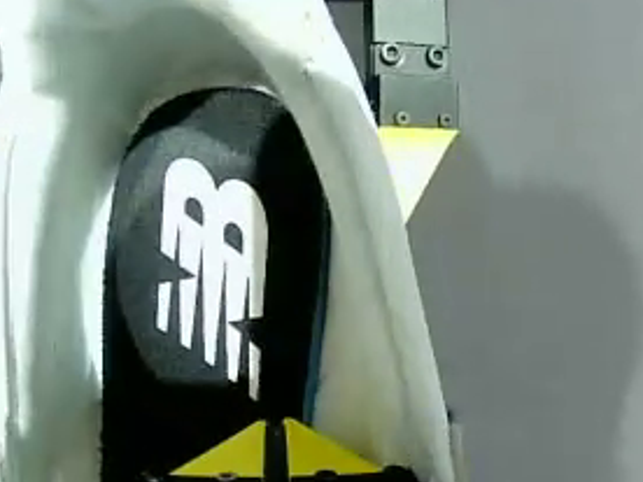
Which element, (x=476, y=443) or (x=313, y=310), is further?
(x=476, y=443)

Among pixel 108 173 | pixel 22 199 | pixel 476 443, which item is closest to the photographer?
pixel 22 199

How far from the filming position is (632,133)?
0.172 meters

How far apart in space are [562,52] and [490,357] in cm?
12.2

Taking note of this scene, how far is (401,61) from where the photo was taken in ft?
0.382

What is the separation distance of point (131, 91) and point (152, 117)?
1.8 cm

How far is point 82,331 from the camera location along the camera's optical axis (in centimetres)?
10.6

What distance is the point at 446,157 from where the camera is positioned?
167 mm

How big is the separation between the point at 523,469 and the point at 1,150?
7.42 inches

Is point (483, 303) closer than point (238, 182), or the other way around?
point (238, 182)

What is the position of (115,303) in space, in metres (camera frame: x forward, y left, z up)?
(0.120, 0.053, -0.016)

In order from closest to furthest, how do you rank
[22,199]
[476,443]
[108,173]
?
[22,199] < [108,173] < [476,443]

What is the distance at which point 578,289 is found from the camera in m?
0.166

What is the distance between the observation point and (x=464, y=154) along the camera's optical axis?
0.168 m

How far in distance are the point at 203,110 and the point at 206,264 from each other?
0.128 feet

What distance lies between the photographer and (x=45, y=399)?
8.5 cm

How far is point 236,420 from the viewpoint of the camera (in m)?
0.120

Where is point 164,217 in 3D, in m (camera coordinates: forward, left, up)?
(0.120, 0.039, 0.006)

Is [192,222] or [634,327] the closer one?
[192,222]

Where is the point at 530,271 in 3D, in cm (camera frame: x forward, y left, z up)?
(16.6, -7.5, -1.1)

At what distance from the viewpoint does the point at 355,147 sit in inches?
2.84

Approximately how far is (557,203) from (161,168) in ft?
0.448

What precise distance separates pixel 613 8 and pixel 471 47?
8.2cm
